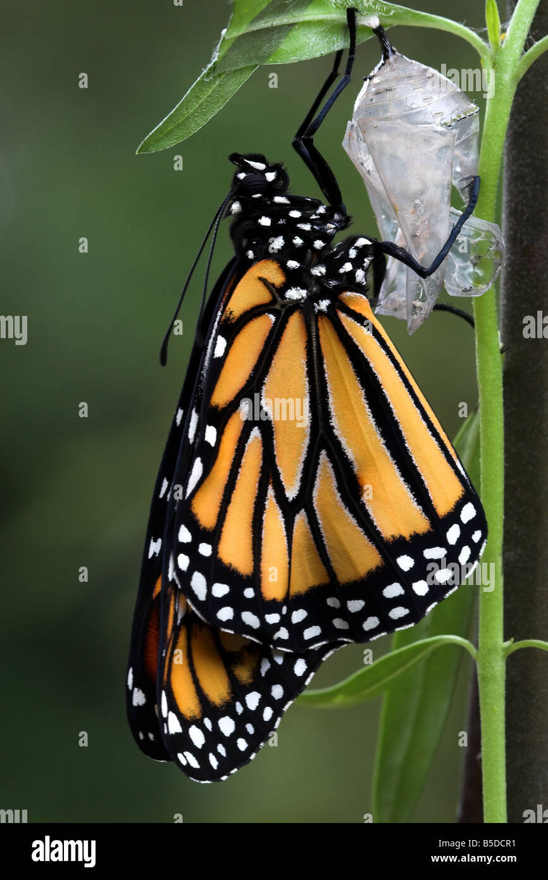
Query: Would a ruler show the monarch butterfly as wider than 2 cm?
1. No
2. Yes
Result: 2.
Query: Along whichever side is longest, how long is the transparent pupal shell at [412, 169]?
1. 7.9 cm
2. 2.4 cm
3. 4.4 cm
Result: 2.
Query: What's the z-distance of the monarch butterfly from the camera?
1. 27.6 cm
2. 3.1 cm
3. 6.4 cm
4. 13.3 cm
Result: 4.
